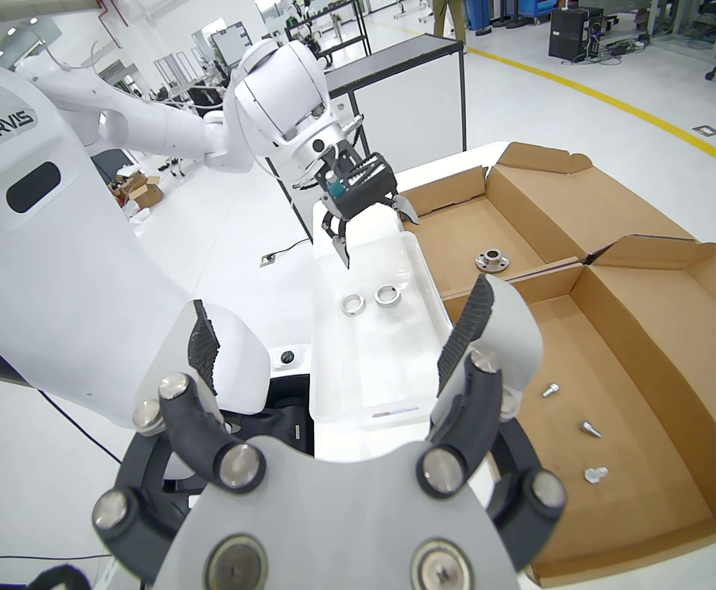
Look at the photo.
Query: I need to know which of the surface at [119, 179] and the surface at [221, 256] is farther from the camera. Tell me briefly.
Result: The surface at [119, 179], it's more distant.
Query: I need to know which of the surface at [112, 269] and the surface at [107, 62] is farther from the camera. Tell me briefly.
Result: The surface at [107, 62], it's more distant.
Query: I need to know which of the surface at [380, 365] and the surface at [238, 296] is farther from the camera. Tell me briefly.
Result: The surface at [238, 296], it's more distant.
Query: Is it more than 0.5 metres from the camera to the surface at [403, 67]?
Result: Yes.
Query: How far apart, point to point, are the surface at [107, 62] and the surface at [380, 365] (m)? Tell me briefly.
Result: Best guess: 6.95 metres.
